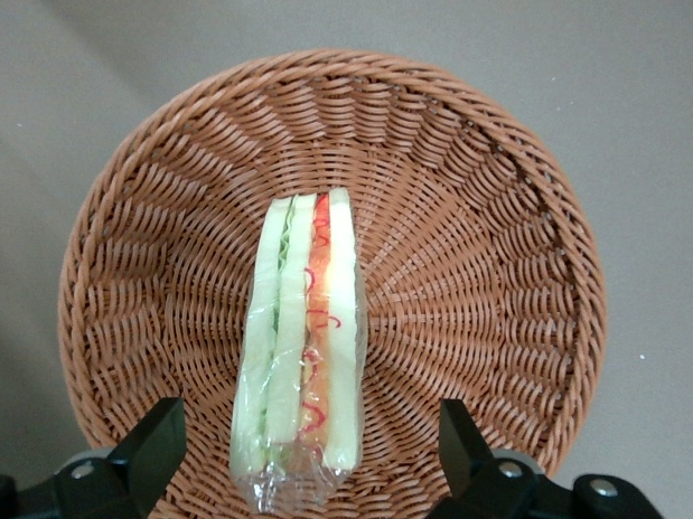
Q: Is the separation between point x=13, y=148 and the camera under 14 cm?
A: Nope.
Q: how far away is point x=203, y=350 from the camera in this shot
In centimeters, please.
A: 27.2 cm.
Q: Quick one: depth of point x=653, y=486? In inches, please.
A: 11.7 in.
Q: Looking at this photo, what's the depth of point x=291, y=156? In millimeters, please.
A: 264 mm.
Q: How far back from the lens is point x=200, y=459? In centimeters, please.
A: 26.4 cm.
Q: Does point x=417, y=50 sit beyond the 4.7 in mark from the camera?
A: Yep.
